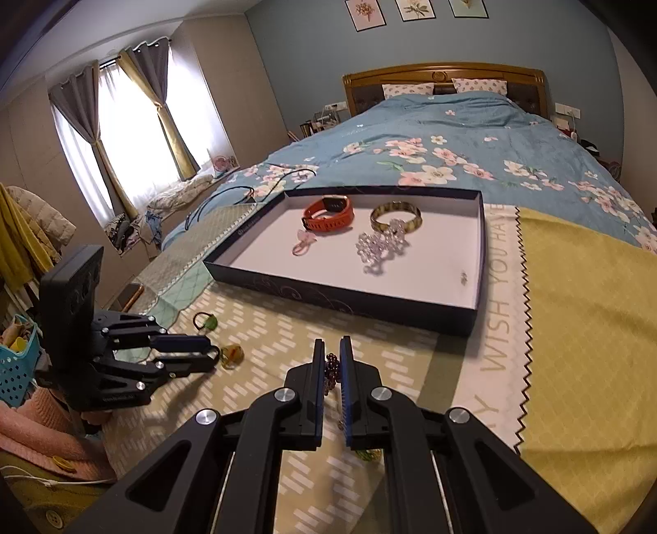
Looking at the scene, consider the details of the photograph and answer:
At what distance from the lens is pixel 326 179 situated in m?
0.60

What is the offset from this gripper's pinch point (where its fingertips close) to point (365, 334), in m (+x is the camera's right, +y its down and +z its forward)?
(0.026, 0.002, 0.062)

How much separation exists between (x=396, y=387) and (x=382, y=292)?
0.09 meters

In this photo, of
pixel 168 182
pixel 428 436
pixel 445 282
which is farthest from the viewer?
pixel 168 182

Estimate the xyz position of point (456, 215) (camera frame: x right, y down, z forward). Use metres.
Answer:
(0.153, -0.083, 0.270)

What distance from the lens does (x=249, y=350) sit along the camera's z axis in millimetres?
209

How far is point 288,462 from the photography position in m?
0.13

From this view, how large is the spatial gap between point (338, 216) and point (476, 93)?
1.85m

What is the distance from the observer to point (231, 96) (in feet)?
6.23

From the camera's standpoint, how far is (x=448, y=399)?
134 mm

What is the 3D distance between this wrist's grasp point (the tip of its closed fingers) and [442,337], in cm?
9.0

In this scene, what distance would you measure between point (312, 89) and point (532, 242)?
2.79 m

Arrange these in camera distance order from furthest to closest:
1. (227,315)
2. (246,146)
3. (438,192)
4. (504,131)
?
(246,146)
(504,131)
(438,192)
(227,315)

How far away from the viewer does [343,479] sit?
0.12 meters

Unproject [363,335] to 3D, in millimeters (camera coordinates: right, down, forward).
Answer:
(26, 39, 191)

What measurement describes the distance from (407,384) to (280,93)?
3.17 meters

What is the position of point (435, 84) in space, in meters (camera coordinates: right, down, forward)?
(0.843, -1.595, 1.409)

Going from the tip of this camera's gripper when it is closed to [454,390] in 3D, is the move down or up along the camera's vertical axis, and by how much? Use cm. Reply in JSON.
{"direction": "down", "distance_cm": 3.1}

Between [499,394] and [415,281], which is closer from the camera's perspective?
[499,394]

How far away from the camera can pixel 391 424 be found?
0.07 m

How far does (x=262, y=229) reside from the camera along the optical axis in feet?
1.20

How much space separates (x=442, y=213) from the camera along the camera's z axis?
0.919 ft

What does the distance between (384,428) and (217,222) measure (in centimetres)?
49.7

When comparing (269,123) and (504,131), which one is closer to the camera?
(504,131)

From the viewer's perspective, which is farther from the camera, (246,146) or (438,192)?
(246,146)

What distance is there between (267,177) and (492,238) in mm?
958

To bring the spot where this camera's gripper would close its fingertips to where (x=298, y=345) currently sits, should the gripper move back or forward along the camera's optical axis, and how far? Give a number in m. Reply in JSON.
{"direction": "forward", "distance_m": 0.071}
